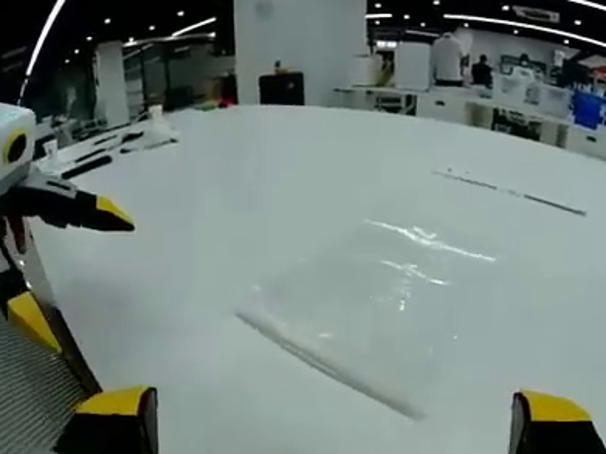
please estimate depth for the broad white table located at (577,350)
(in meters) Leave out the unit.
0.18
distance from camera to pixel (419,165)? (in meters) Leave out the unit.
0.60
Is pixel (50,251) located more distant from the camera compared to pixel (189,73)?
no
